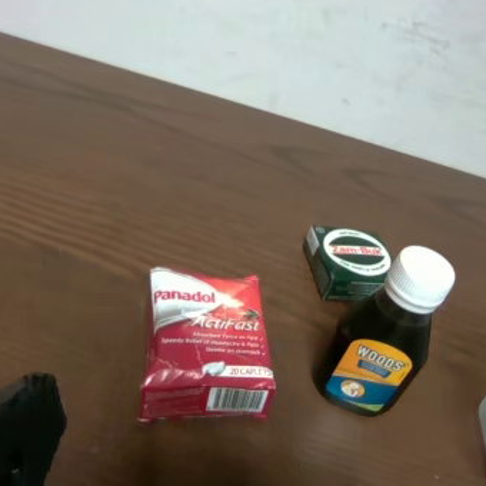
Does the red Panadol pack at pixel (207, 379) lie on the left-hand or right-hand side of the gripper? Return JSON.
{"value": "left"}
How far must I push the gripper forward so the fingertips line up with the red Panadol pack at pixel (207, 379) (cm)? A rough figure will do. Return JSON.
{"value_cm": 11}
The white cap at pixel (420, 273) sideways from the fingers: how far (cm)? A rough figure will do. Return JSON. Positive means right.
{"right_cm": 7}
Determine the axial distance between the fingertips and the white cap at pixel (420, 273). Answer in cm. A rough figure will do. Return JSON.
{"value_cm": 12}
